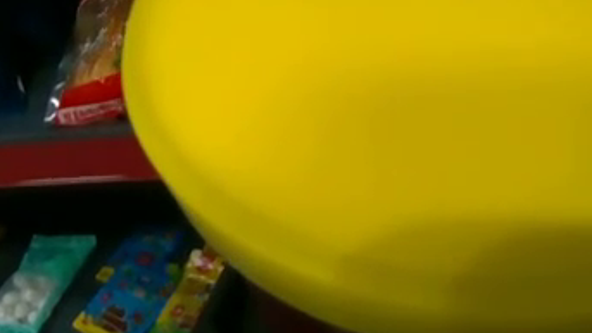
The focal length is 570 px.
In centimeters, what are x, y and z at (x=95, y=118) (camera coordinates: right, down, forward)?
(-18.0, -4.4, 54.8)

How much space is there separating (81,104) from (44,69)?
17.1 cm

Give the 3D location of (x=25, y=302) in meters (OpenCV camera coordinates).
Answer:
(-0.433, 0.224, 0.965)

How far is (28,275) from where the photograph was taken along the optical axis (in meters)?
1.012

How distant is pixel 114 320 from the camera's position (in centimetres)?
88.8

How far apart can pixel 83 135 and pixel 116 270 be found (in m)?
0.465

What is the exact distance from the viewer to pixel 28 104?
65.2 cm

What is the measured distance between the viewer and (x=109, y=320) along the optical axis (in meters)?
0.891

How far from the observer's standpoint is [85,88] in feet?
1.805

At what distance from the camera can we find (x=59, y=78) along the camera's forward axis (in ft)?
1.912

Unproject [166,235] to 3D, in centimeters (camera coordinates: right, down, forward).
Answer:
(-20.9, 11.8, 97.1)

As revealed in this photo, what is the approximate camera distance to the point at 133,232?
99.2 centimetres

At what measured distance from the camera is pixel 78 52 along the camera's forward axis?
1.850 ft

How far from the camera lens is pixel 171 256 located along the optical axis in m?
0.941
